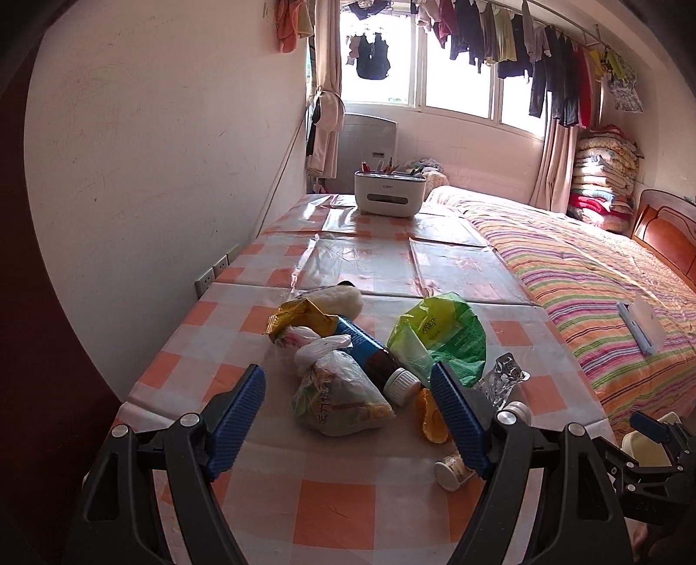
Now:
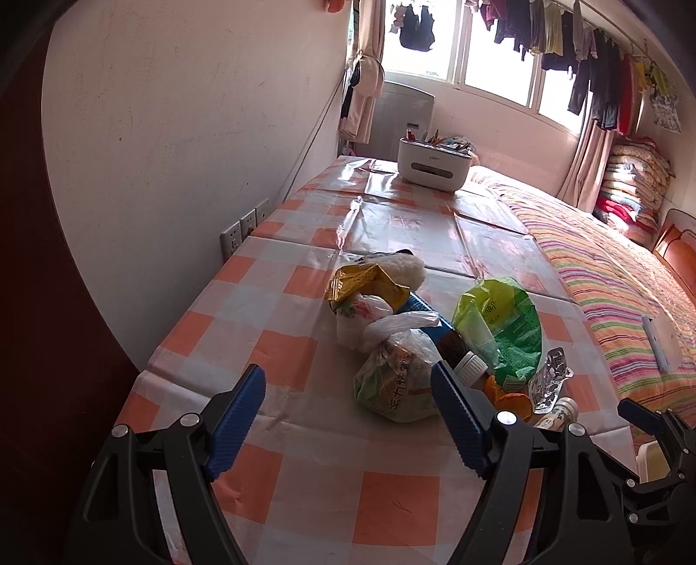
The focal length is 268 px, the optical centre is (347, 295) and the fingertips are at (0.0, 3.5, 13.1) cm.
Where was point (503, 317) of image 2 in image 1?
[444, 331]
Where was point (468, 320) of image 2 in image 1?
[402, 339]
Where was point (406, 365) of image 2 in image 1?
[328, 384]
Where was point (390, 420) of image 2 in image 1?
[324, 435]
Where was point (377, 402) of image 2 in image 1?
[308, 418]
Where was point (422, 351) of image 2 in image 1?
[343, 371]
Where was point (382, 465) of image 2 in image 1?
[318, 474]
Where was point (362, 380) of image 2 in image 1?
[296, 400]
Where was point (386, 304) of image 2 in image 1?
[313, 332]
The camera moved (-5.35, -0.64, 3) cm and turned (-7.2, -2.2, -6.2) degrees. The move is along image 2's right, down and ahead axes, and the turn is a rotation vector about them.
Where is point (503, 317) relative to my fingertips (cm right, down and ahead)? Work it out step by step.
In image 1: (444, 331)
Lens distortion: too large to triangulate
Depth ≈ 26.0 cm
Right of the camera ≈ 17.3 cm
Down from the camera ≈ 2.4 cm
From the fingertips = (right, down, depth) - fingertips = (17.3, 2.4, 26.0) - (0.0, 3.5, 13.1) = (17.3, -1.1, 12.9) cm
Would closing now pinch that exact spot? no
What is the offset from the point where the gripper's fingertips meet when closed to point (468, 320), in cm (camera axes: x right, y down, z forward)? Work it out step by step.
In image 1: (402, 339)
Lens distortion: too large to triangulate
Depth ≈ 23.6 cm
Right of the camera ≈ 11.5 cm
Down from the camera ≈ 2.4 cm
From the fingertips = (right, down, depth) - fingertips = (11.5, 2.4, 23.6) - (0.0, 3.5, 13.1) = (11.5, -1.1, 10.5) cm
Would closing now pinch that exact spot? no
